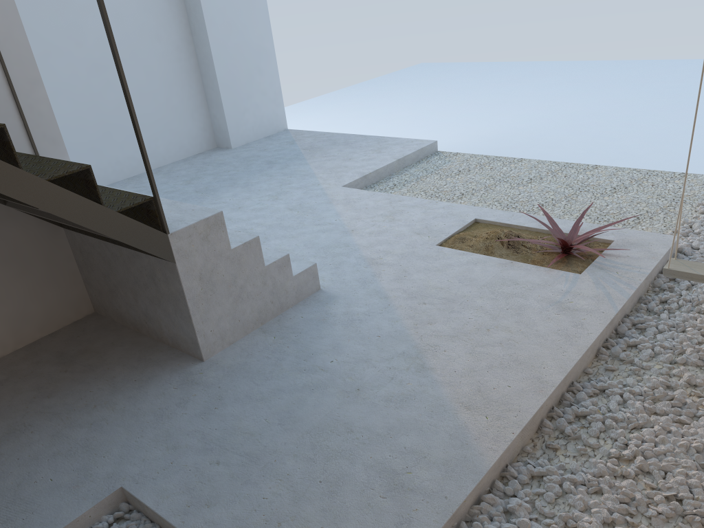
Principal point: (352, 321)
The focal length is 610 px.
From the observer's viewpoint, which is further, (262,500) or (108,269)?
(108,269)

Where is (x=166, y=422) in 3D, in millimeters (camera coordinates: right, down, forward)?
(-862, 470, 2824)

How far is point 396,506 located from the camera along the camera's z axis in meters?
2.23

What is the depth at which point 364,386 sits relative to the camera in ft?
9.46

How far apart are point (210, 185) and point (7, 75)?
2965 millimetres

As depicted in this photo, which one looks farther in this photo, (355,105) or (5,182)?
(355,105)

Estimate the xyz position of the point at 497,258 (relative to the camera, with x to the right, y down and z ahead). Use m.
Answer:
(0.94, -0.41, 3.92)

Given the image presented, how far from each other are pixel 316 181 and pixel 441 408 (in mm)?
3685

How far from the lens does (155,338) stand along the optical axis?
3.52 m

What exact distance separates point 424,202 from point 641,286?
2016 mm

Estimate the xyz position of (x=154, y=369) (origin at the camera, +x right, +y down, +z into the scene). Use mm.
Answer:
(-1054, 257, 3237)

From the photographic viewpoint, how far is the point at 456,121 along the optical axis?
1051 cm

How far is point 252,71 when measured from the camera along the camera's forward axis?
7.37 meters

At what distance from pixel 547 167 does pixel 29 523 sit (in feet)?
16.8

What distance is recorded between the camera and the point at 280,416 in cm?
276

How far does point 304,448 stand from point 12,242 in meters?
2.17

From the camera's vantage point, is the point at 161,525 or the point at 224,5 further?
the point at 224,5

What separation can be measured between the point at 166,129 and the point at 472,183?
3662 millimetres

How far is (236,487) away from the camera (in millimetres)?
2407

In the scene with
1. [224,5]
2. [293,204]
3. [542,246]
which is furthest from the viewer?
[224,5]

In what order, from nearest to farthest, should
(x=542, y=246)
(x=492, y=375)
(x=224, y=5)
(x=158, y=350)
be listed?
(x=492, y=375)
(x=158, y=350)
(x=542, y=246)
(x=224, y=5)

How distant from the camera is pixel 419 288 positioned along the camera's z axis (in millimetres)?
3687

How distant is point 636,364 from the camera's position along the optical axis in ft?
9.75
